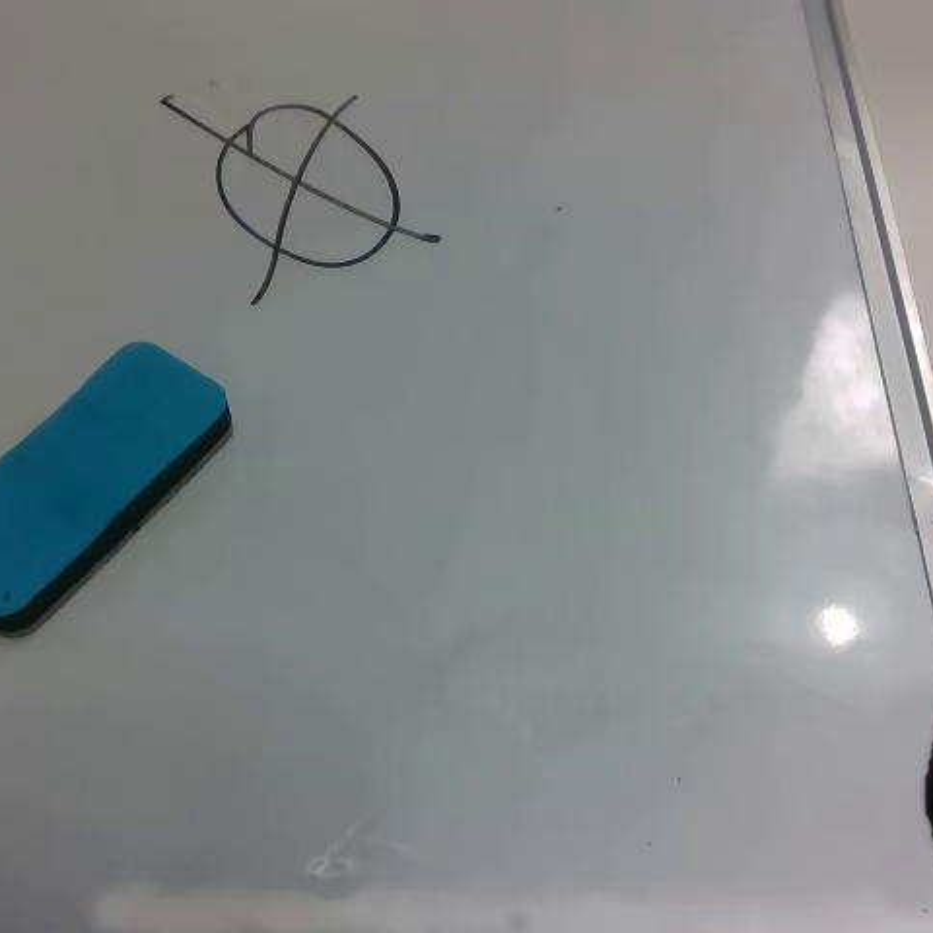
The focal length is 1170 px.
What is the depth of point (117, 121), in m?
0.516
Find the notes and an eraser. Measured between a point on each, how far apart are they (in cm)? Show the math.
Notes: pixel (306, 189), depth ≈ 49.5 cm
Eraser: pixel (70, 484), depth ≈ 40.2 cm
Offset across the image ≈ 14.3 cm
Depth offset = 49.5 - 40.2 = 9.3 cm
Distance = √(offset across the image² + depth offset²) = √(14.3² + 9.3²) = 17.1 cm
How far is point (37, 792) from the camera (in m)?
0.355
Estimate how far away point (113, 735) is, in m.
0.365
